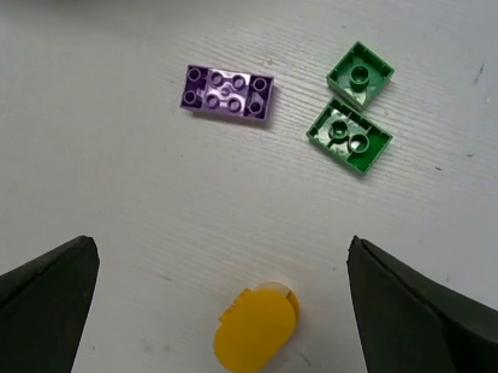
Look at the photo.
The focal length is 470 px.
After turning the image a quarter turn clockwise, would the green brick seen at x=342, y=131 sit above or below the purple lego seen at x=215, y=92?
below

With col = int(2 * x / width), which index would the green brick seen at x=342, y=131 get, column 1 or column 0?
column 1

